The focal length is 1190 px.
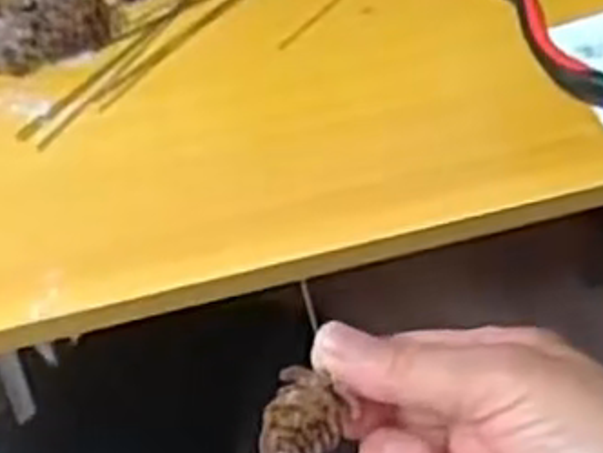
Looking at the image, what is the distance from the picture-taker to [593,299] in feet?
3.329

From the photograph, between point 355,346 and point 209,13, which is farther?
point 209,13

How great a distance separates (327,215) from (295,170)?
28 millimetres

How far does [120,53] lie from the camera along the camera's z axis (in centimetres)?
51.9

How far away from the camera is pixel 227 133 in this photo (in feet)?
1.631

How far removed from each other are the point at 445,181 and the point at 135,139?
0.129 m

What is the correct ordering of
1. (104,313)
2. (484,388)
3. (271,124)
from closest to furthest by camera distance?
(484,388) < (104,313) < (271,124)

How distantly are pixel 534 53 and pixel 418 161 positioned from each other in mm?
71

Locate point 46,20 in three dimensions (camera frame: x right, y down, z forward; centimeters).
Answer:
(-10.6, -8.5, 51.2)

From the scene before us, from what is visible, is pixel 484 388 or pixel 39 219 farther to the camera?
pixel 39 219

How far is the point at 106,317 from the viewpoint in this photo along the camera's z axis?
45.3cm

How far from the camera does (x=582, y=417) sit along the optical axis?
0.327 m

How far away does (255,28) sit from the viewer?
20.66 inches

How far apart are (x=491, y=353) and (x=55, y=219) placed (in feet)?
0.671

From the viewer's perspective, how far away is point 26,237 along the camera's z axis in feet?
1.536

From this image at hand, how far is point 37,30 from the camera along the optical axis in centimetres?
50.9

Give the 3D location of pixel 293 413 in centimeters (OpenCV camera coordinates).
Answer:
(-0.2, 5.4, 34.5)

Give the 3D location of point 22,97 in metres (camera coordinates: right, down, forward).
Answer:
(-0.115, -0.053, 0.510)

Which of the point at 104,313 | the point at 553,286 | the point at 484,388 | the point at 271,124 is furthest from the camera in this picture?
the point at 553,286

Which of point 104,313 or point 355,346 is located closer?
point 355,346

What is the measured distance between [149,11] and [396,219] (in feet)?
0.508

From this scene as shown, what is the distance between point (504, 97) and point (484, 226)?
6.0 centimetres

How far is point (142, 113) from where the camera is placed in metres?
0.503
